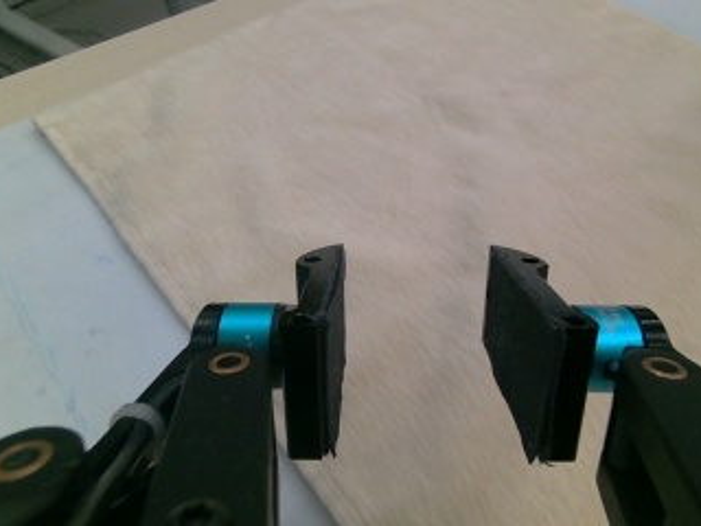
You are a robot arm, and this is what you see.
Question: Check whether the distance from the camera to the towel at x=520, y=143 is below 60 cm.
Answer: Yes.

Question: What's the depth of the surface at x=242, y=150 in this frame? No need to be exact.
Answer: 24 cm.

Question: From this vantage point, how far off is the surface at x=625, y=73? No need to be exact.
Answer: 28 cm.

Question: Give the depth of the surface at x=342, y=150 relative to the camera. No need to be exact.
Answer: 24 cm.

